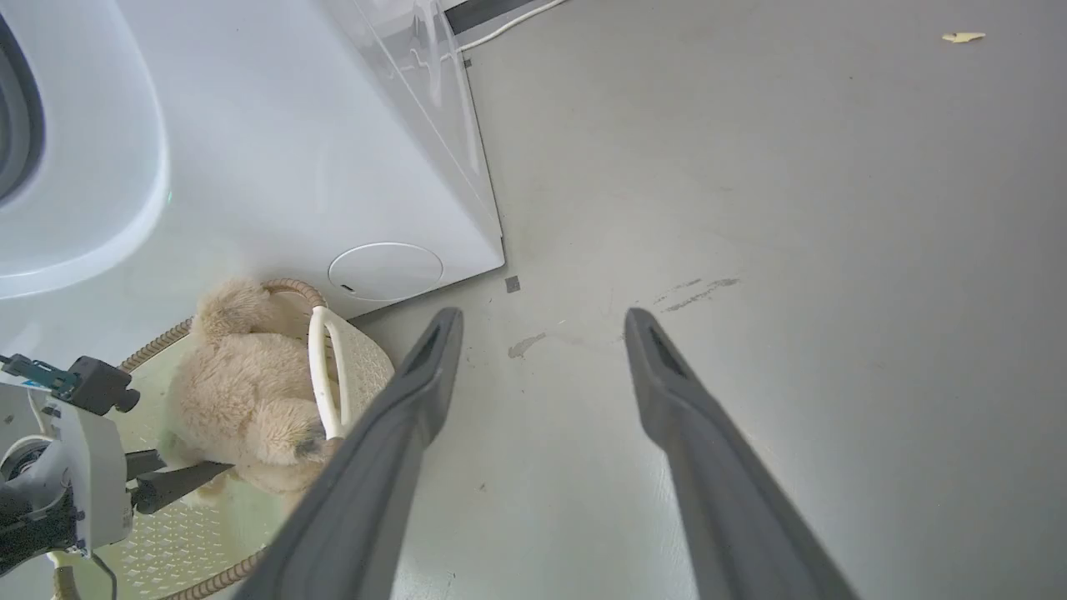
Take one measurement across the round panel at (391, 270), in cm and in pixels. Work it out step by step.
Actual size ≈ 11.6 cm
Edges: (331, 284), (441, 260)
Size in the image = √((441 − 331)² + (284 − 260)²) = 113 px
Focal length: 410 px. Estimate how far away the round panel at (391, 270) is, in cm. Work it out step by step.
Distance from the camera = focal length × actual size ÷ size in the image = 410 × 11.6 ÷ 113 = 42.1 cm
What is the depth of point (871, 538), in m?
0.303
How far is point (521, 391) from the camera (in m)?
0.436
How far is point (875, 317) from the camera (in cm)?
36.7
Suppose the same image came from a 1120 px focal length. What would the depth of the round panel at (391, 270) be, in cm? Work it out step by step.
Distance from the camera = focal length × actual size ÷ size in the image = 1120 × 11.6 ÷ 113 = 115.0 cm
